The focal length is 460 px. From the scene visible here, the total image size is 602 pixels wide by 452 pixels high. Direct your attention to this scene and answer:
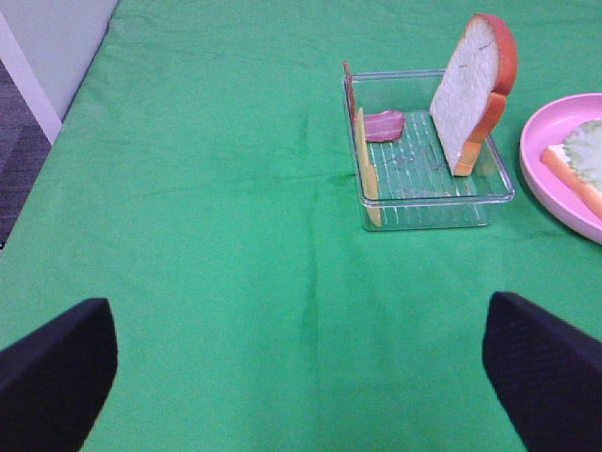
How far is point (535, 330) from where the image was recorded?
99mm

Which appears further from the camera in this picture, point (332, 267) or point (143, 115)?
point (143, 115)

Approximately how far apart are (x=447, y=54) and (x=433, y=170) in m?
0.222

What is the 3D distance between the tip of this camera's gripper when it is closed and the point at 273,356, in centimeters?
26.0

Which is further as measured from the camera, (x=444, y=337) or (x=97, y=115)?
(x=97, y=115)

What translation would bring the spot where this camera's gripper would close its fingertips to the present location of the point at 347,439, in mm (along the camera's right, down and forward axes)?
(34, 132, 206)

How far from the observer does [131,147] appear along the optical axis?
52.2cm

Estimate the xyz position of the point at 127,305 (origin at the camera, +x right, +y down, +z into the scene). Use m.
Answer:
(-0.146, 0.085, 0.397)

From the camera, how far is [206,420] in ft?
1.105

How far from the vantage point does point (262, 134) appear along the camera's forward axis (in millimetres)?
531

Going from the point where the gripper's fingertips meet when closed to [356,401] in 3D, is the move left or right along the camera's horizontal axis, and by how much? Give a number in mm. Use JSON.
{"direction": "right", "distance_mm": 42}

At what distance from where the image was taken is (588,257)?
415mm

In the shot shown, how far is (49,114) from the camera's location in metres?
0.552

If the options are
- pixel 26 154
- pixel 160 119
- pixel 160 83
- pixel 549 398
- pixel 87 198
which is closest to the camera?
pixel 549 398

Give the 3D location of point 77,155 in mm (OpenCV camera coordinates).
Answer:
(-244, -54, 515)

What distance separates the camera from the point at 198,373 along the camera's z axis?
1.176 feet

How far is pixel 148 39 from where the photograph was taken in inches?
26.17

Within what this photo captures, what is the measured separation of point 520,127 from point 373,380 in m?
0.342

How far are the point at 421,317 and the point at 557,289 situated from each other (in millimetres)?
120

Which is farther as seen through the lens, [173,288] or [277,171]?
[277,171]

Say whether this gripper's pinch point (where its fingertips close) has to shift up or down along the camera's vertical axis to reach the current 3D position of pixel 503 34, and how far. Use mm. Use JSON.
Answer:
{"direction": "up", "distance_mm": 179}

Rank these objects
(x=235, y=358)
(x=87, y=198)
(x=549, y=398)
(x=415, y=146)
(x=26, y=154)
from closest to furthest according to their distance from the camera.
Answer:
(x=549, y=398) → (x=235, y=358) → (x=87, y=198) → (x=415, y=146) → (x=26, y=154)

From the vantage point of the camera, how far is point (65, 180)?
49.3cm

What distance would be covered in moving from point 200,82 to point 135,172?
6.51 inches

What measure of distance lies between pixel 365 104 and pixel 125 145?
0.913 ft

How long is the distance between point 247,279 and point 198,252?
0.056m

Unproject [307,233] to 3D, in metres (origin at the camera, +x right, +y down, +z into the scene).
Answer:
(0.007, 0.026, 0.440)
